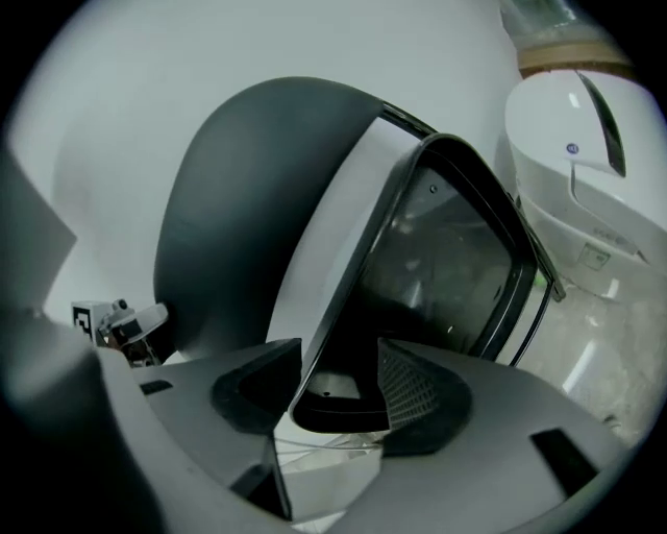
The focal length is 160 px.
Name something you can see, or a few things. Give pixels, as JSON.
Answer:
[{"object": "backrest", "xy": [261, 197]}, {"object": "seat", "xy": [447, 261]}]

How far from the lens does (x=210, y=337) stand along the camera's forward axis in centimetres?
16.0

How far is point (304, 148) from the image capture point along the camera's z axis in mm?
141
